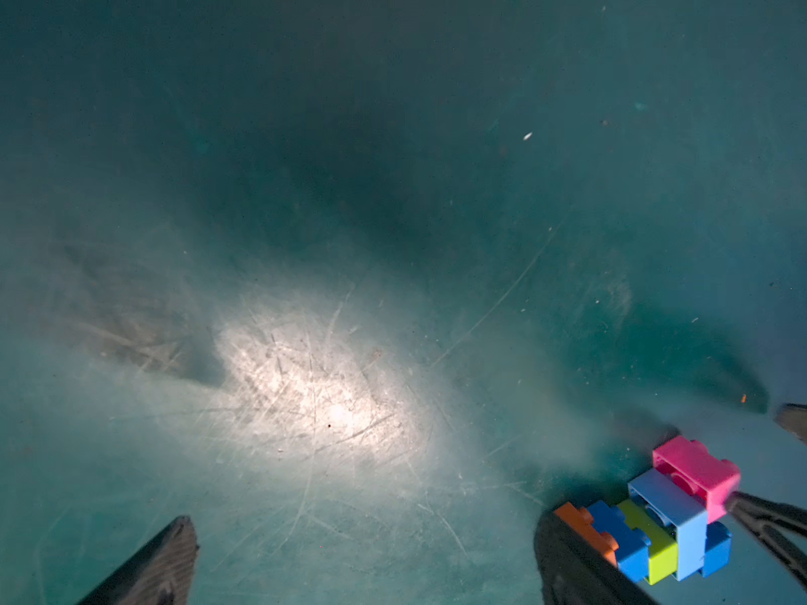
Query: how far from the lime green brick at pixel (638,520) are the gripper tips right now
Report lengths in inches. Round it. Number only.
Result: 8
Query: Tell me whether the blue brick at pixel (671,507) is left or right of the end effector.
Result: right
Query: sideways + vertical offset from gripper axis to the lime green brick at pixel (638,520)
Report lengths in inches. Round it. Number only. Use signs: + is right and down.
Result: [6, 4]
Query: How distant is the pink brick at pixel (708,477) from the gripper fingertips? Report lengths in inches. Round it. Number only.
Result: 8
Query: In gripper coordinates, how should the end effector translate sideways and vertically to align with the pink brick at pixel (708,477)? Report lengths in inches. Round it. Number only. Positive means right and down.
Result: [8, 3]
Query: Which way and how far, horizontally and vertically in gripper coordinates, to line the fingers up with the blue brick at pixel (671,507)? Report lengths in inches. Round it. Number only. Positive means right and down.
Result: [7, 3]
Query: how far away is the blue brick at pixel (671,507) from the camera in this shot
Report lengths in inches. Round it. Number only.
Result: 8
